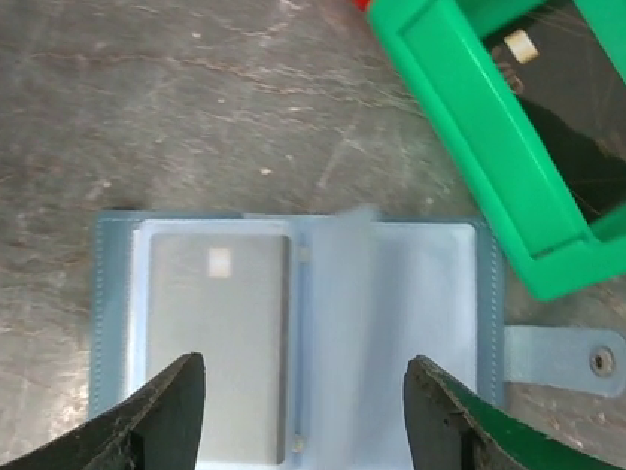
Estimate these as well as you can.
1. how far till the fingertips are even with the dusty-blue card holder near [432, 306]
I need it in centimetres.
6.0
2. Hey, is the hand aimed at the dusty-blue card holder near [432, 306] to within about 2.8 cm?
no
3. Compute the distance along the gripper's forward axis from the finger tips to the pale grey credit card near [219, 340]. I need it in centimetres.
4.6
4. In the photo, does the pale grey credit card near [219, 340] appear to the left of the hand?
yes
